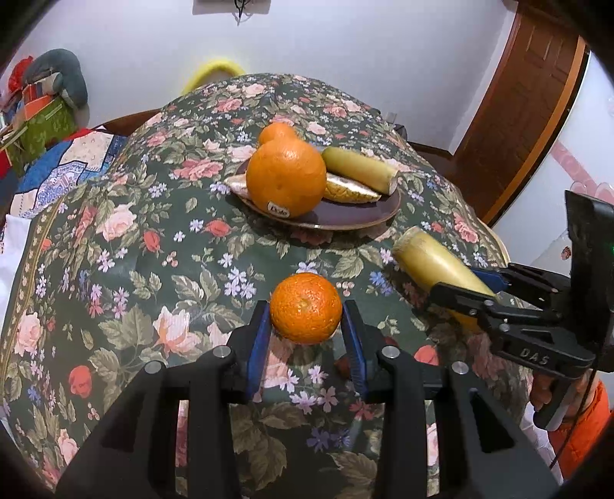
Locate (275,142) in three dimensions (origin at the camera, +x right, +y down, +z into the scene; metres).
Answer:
(-0.025, -0.082, 0.170)

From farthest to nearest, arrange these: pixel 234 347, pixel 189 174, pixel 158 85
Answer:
1. pixel 158 85
2. pixel 189 174
3. pixel 234 347

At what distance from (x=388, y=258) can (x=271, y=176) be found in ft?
0.438

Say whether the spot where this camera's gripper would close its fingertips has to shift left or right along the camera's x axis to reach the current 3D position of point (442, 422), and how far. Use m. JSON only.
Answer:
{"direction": "right", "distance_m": 0.044}

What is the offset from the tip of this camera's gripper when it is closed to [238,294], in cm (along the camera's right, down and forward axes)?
(-5.2, 0.0, 4.0)

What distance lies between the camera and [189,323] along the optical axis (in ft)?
0.471

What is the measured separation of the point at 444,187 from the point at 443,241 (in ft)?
0.528

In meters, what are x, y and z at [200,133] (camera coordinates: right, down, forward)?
(-0.165, -0.175, 0.307)

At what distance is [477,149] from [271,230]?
7.424 ft

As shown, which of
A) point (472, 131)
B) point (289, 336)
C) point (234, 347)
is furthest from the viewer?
point (472, 131)

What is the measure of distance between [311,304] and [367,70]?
1669 millimetres

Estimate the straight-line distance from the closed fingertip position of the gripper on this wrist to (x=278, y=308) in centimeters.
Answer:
2.8

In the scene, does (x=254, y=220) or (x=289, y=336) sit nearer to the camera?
(x=289, y=336)

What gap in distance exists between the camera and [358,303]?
18.5 centimetres

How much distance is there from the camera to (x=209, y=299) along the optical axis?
161mm

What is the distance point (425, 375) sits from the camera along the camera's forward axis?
6.5 cm

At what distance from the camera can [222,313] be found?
6.18 inches

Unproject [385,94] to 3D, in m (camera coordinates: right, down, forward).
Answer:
(0.560, -1.106, 1.380)

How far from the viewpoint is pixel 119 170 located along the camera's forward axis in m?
0.322

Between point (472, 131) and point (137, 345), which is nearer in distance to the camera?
point (137, 345)

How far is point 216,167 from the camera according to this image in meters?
0.271

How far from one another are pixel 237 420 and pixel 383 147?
1.507 ft

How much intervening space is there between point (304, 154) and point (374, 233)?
0.376 ft

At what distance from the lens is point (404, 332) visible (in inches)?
6.73

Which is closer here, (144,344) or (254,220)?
(144,344)

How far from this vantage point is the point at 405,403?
0.052m

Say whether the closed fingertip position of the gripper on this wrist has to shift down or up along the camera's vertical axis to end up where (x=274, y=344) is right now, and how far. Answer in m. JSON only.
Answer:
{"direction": "down", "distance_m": 0.031}
